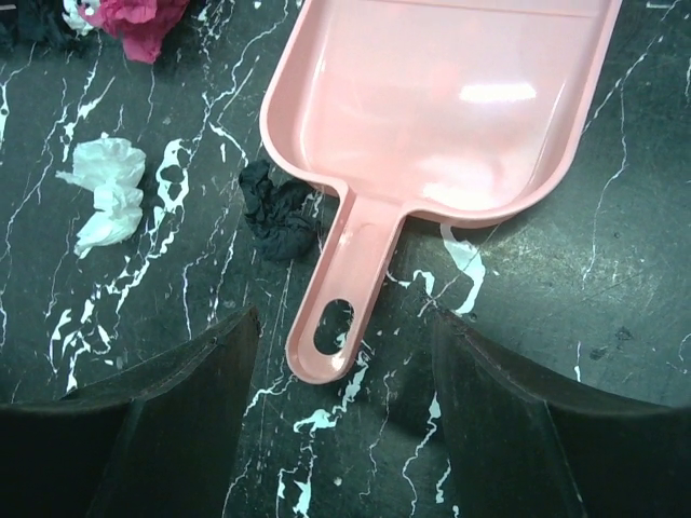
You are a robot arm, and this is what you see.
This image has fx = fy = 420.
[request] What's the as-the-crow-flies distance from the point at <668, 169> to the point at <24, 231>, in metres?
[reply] 0.367 m
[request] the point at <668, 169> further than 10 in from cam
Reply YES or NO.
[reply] NO
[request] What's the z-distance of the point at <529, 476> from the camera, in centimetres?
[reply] 6.8 cm
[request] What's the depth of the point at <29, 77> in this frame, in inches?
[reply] 11.6 in
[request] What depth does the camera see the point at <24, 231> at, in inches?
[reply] 11.0 in
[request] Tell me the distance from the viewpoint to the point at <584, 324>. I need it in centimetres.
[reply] 17.8 cm
